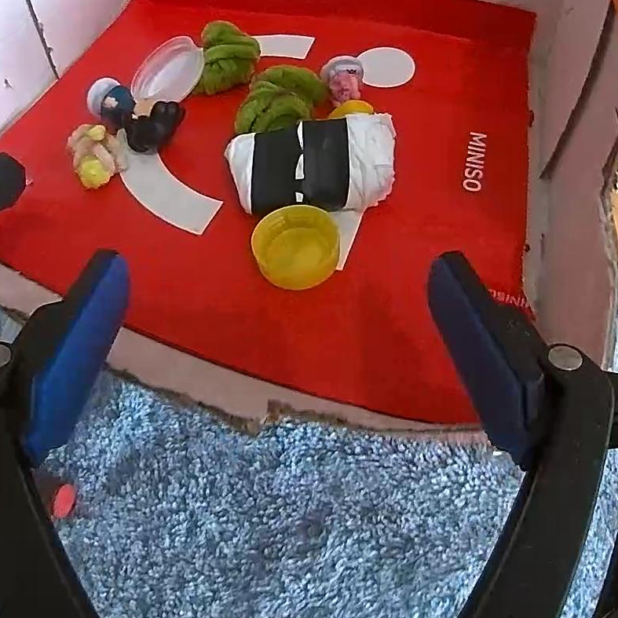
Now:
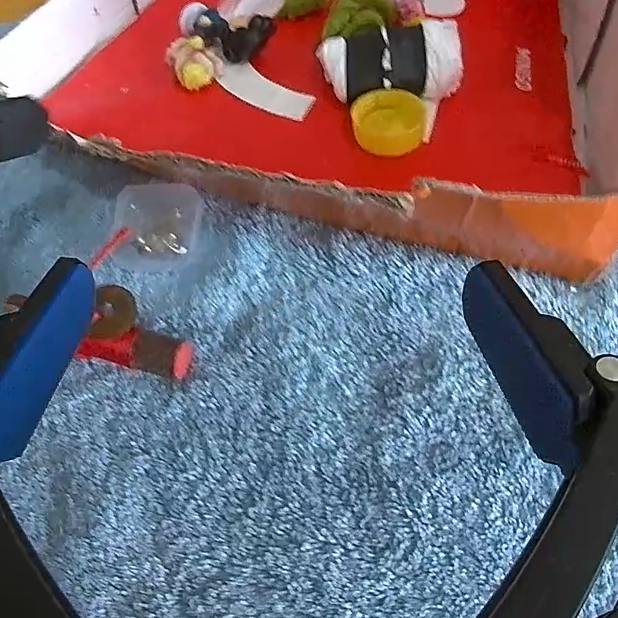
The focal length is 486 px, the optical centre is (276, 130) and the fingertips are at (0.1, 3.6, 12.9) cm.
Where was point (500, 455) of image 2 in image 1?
out of view
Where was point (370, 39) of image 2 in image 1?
[283, 139]
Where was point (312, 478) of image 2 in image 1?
out of view
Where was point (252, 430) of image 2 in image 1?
[132, 572]
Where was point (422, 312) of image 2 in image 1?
[313, 474]
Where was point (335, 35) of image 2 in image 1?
[246, 129]
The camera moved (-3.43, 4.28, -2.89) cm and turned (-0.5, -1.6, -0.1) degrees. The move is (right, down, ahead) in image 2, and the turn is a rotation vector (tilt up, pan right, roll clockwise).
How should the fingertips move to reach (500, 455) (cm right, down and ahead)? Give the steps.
In image 1: out of view, so can't triangulate
Depth: about 11.0 cm
Right of the camera: about 6.7 cm
Down from the camera: about 9.8 cm
From the fingertips = (right, down, depth) - fingertips = (6.7, 9.8, 11.0) - (0.1, 3.6, 12.9) = (6.6, 6.2, -1.9) cm
Between the fingers? no
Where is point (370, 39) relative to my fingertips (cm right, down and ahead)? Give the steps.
In image 1: (283, 139)
Lens distortion: small
Without the rotation = (283, 139) rotated by (0.5, 1.6, 0.1) degrees = (297, 135)
Shift in y = 135 - 39 = 96 px
Pixels from centre = 135 - 130 = 5 px
Depth = (focal length * move down - pixels from centre * move ahead) / shift = (486 * 4.28 - 5 * (-2.89)) / 96 = (2080.08 - (-14.45)) / 96 = 2094.53 / 96 = 21.8 cm
Right of the camera = (x - centre x) * depth / focal length = (370 - 276) * 21.8 / 486 = 4.2 cm
Down from the camera = (y - centre y) * depth / focal length = (39 - 130) * 21.8 / 486 = -4.1 cm
From the fingertips = (right, down, depth) - fingertips = (4.2, -4.1, 21.8) - (0.1, 3.6, 12.9) = (4.1, -7.7, 8.9) cm
Between the fingers? no
